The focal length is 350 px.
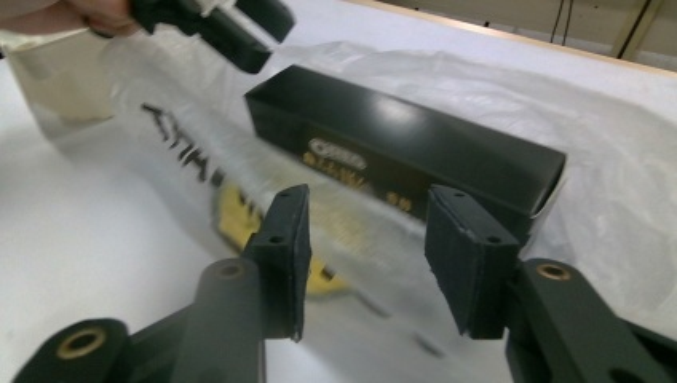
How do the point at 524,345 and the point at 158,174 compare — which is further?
the point at 158,174

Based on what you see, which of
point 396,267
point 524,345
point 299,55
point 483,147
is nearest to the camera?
point 524,345

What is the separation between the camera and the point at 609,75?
0.296 m

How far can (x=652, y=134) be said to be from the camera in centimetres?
24.1

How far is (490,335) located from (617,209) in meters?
0.180

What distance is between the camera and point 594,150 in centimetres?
23.6

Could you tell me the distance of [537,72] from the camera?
12.25 inches

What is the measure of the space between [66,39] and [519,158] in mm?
334

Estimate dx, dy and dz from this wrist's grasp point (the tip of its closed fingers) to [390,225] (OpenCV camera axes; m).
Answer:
(0.011, 0.004, 0.020)

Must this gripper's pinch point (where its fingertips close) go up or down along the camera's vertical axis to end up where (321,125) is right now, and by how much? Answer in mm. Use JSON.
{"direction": "up", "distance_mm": 46}

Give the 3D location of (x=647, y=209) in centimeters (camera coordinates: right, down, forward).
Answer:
(17.9, 1.0, 19.9)

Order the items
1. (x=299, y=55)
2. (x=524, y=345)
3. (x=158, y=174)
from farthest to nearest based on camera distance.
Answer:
1. (x=299, y=55)
2. (x=158, y=174)
3. (x=524, y=345)

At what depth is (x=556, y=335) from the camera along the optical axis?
0.053m

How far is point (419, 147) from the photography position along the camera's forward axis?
17.4cm

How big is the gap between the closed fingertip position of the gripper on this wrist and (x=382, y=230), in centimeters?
2.2

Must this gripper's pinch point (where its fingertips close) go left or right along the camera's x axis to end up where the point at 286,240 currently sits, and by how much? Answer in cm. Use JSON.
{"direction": "left", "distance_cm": 2.0}

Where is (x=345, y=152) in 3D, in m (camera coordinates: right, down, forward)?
(0.005, -0.022, 0.192)

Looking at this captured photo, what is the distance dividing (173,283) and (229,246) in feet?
0.119

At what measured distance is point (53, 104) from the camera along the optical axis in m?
0.306

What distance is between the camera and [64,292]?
0.200 metres

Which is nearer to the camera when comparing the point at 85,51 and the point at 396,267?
the point at 396,267

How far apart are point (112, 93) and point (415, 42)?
29.4 centimetres

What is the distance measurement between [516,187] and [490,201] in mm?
14

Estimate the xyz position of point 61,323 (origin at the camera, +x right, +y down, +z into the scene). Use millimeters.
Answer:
(-150, 71, 187)

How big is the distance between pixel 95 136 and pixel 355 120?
0.254m

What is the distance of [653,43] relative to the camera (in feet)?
3.590
